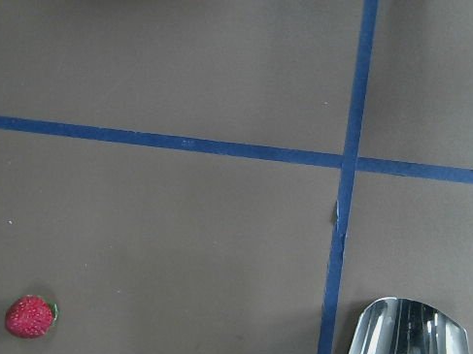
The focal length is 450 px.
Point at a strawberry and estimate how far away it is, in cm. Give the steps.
Pixel: (29, 317)
Edges: (10, 307), (50, 327)
Size in pixels = sqrt((50 - 10)**2 + (327 - 307)**2) = 45 px
True size ~ 3.1 cm
Depth = focal length * true size / size in pixels = 450 * 3.1 / 45 = 31.0 cm
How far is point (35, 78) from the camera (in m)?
0.35
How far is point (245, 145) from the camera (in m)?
0.33
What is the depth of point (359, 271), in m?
0.33
